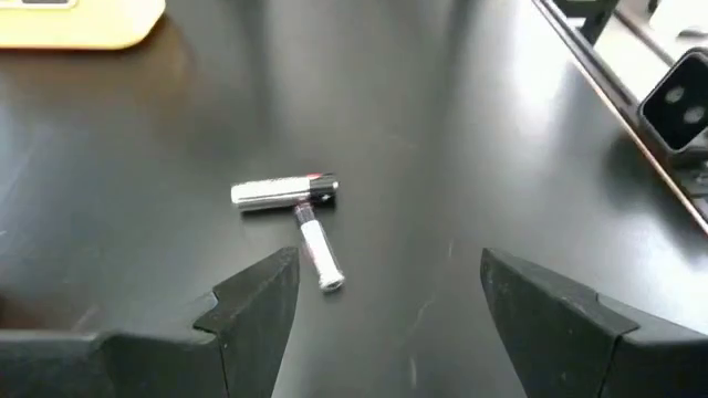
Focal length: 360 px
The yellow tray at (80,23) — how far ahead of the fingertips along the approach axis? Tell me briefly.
Around 19.9 cm forward.
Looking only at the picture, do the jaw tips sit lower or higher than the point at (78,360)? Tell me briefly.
In the picture, the jaw tips appear higher than the point at (78,360).
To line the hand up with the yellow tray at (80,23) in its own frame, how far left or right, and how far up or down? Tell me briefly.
Go 21.8 cm left and 9.2 cm up.
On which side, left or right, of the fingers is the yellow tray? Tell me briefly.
Confirmed: left.
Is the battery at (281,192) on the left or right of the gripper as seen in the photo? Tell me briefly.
The answer is left.
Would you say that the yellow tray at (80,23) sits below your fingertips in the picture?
No.
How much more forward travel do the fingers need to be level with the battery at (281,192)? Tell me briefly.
Roughly 7.7 cm ahead of the tips.
